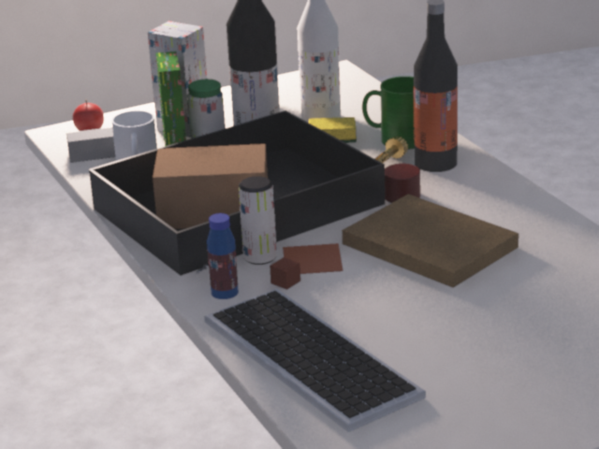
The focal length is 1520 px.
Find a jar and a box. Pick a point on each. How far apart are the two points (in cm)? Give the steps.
Jar: pixel (205, 107), depth ≈ 274.3 cm
Box: pixel (430, 239), depth ≈ 239.0 cm
Offset in the image plane ≈ 44.5 cm
Depth offset = 274.3 − 239.0 = 35.3 cm
Distance = √(offset in the image plane² + depth offset²) = √(44.5² + 35.3²) = 56.8 cm
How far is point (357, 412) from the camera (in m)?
1.990
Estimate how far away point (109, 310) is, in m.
3.957
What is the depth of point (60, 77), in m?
5.029
